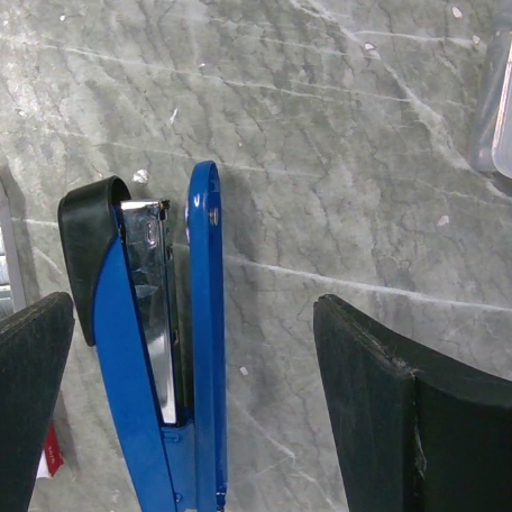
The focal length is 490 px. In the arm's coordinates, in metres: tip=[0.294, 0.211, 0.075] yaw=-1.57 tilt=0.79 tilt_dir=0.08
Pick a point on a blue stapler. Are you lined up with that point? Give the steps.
Blue stapler: pixel (161, 364)
Spot straight below the gripper: (202, 288)
Offset right in the image: about -0.018 m
Offset up in the image: about -0.033 m
Image right, in the arm's axes = (cos(yaw), sin(yaw)) = (cos(-1.57), sin(-1.57)) = (0.001, -1.000)
Image up, in the arm's axes = (-sin(yaw), cos(yaw)) = (1.000, 0.001)
Move = offset right * image right + offset up * image up = -0.018 * (0.001, -1.000) + (-0.033) * (1.000, 0.001) = (-0.033, 0.018) m
New position = tip + move = (0.294, 0.211) + (-0.033, 0.018) = (0.261, 0.229) m
Length of the move = sqrt((-0.033)^2 + 0.018^2) = 0.038 m
Lined up (within 0.02 m)? 0.038 >= 0.02, so no
